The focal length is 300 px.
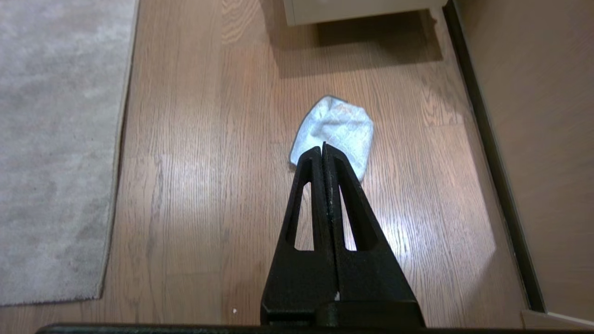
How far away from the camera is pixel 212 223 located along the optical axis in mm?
700

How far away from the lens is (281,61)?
826 millimetres

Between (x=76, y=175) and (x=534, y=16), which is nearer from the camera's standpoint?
(x=534, y=16)

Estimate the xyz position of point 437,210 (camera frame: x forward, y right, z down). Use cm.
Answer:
(66.8, 32.5, 10.6)

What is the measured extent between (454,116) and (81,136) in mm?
974

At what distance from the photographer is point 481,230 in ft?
2.135

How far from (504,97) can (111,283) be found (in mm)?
956

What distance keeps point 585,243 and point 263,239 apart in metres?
0.574

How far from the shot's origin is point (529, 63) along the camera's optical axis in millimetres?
538

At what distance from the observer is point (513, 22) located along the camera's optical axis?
0.566m

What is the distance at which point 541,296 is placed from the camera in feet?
1.815

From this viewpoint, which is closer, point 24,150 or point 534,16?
point 534,16

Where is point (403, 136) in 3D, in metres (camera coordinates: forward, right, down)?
(0.730, 0.268, -0.067)

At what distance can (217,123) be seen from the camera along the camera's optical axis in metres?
0.782

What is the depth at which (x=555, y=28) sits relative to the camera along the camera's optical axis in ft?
1.563

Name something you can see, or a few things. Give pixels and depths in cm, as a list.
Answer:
- cloth (336, 127): 69.8 cm

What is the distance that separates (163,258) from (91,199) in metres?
0.244

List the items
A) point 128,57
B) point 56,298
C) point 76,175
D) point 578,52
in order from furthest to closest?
point 128,57 > point 76,175 > point 56,298 > point 578,52
